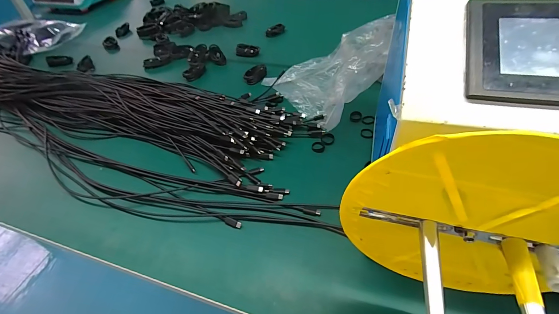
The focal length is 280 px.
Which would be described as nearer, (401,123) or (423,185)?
(423,185)

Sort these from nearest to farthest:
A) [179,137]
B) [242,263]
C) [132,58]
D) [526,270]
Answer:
1. [526,270]
2. [242,263]
3. [179,137]
4. [132,58]

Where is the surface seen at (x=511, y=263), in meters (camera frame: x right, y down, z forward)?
(0.168, 0.077, 0.202)

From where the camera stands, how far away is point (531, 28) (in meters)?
0.221

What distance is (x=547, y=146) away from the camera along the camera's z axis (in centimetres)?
15.5

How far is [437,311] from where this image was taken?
18.4cm

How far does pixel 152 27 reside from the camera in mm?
943

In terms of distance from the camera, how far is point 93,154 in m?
0.560

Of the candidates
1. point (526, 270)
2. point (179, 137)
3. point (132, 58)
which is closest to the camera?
point (526, 270)

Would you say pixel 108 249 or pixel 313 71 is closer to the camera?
pixel 108 249

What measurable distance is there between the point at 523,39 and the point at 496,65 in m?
0.032

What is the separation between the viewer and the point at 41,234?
1.431 feet

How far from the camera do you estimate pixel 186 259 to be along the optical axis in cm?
40.6

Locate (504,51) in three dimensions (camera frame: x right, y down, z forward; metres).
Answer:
(0.177, -0.083, 0.219)

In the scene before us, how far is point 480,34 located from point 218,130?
1.291ft

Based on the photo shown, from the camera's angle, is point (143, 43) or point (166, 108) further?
point (143, 43)

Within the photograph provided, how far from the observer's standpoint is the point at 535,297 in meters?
0.182

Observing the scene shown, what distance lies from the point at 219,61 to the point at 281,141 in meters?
0.402

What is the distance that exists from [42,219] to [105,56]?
61.5cm

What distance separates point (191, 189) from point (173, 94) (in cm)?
23.2

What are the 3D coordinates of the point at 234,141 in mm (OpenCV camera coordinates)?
(-82, -28, 511)

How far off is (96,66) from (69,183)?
0.484 metres

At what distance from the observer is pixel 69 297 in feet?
3.831
